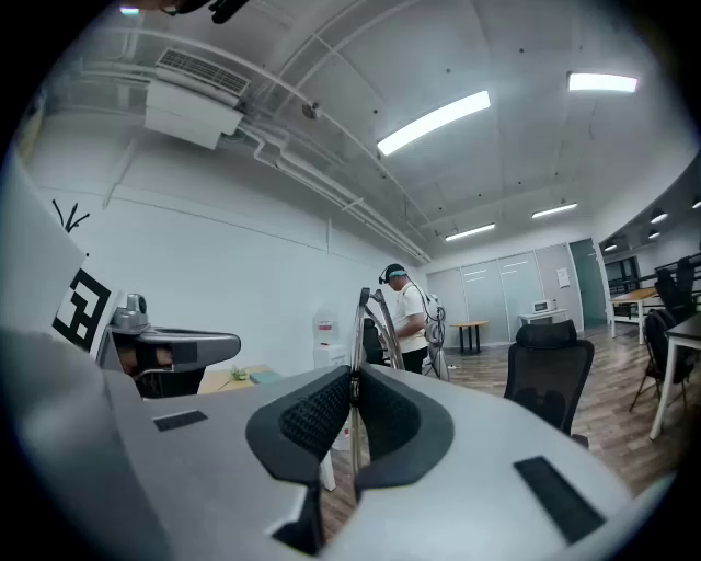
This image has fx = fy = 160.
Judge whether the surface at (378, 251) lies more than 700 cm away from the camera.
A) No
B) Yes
A

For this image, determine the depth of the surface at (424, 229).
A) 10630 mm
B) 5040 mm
B

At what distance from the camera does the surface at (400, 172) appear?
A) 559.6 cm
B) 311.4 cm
B

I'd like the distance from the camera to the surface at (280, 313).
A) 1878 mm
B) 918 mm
A

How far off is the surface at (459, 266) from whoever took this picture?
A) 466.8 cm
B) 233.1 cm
A

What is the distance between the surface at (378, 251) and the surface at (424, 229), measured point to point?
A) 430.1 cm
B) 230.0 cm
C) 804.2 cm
B

